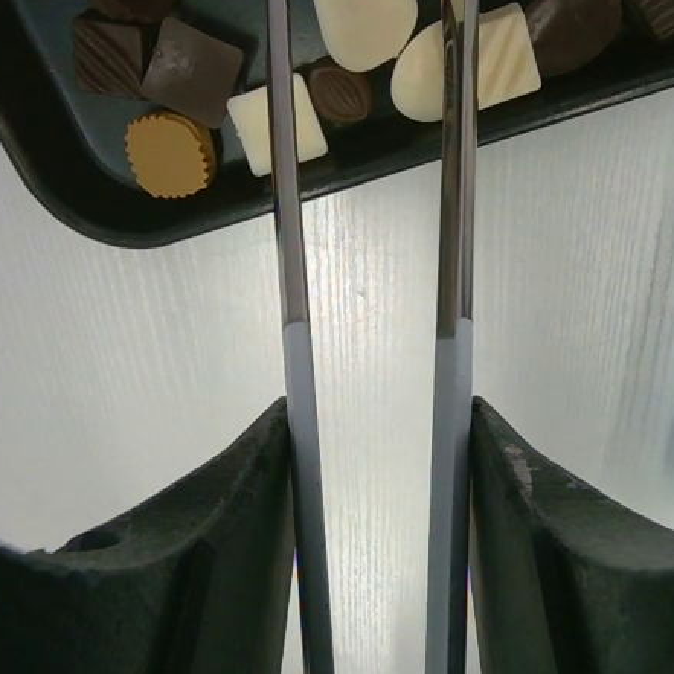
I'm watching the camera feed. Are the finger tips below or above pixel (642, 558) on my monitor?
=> In the photo, the finger tips are above pixel (642, 558).
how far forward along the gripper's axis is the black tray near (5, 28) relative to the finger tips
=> Approximately 13.2 cm.
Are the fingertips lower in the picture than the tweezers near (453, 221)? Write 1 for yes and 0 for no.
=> 1.
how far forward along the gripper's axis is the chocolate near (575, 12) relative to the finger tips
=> Approximately 11.9 cm.
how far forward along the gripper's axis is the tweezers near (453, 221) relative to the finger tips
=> Approximately 1.4 cm.
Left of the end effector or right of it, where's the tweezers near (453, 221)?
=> Right, judging by the image.
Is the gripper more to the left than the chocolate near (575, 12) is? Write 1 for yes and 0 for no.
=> 1
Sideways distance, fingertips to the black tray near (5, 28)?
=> Roughly 12.4 cm left.
